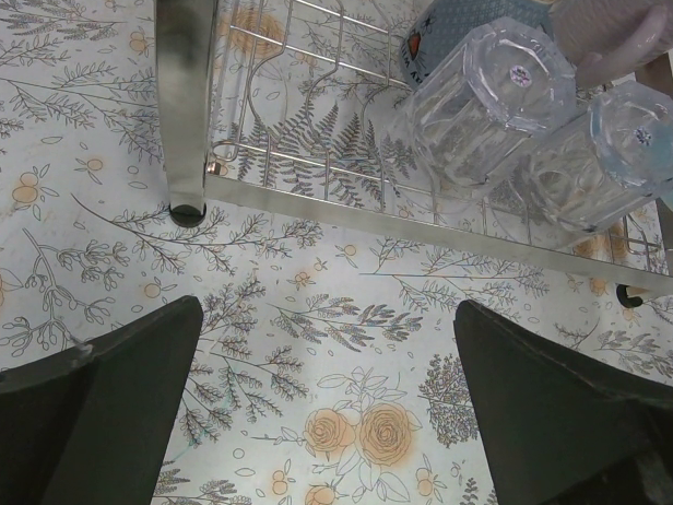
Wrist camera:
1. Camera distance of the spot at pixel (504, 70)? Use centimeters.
21
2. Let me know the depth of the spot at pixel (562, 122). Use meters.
0.22
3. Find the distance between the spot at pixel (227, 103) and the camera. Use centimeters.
31
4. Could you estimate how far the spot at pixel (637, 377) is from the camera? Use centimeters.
8
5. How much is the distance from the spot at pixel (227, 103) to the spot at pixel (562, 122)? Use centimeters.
22
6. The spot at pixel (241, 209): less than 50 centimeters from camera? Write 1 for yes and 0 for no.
1
